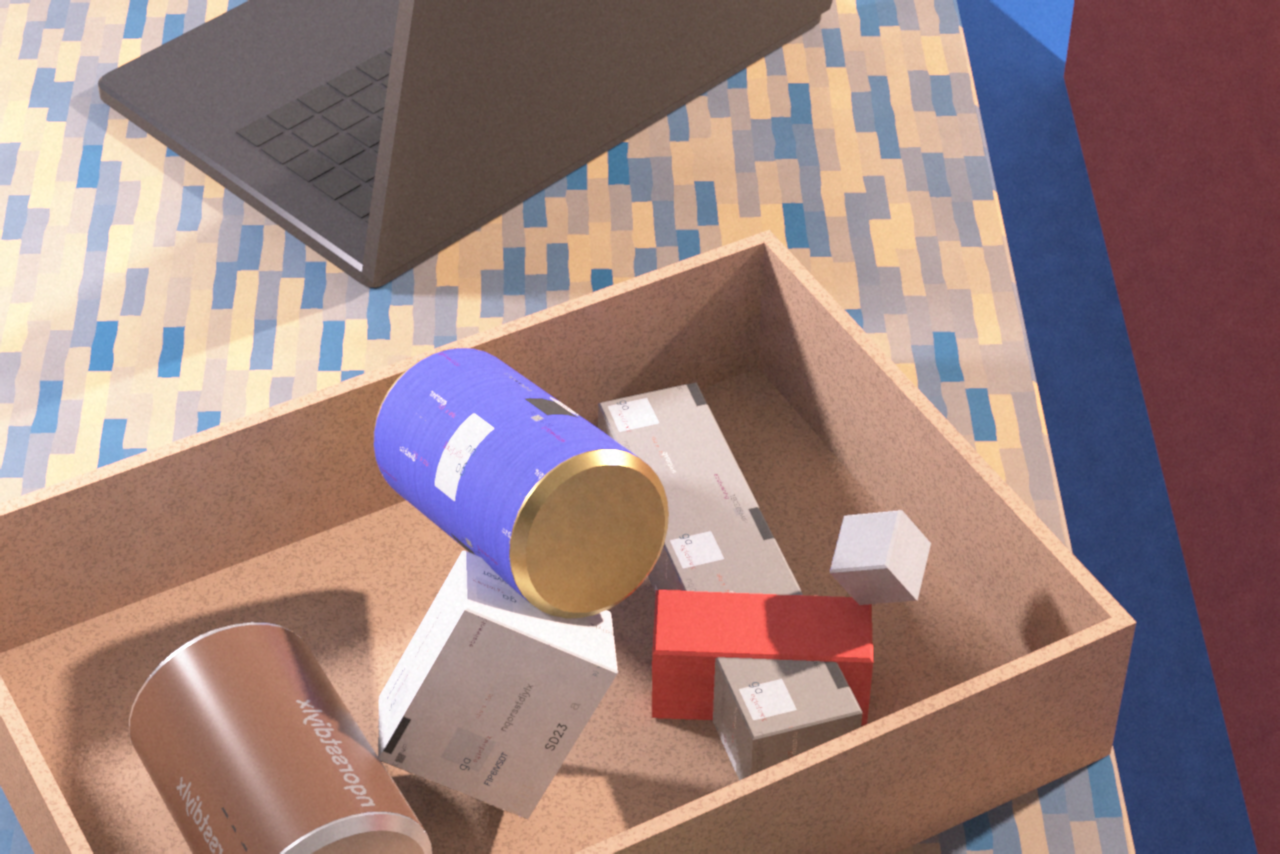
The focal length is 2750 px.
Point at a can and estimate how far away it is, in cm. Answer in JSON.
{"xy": [521, 482], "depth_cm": 98.5}
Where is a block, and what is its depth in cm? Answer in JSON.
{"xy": [752, 635], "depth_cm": 105.1}
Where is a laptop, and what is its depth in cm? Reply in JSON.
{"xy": [447, 110], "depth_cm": 119.4}
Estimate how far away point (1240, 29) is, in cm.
220.1
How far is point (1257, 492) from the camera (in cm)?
217.5
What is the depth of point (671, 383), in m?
1.197
